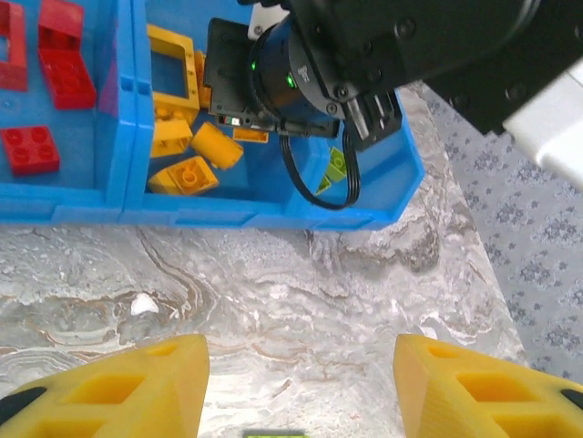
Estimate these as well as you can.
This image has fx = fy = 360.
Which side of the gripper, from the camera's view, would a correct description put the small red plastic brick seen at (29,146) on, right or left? left
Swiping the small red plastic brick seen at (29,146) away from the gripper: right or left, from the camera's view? left
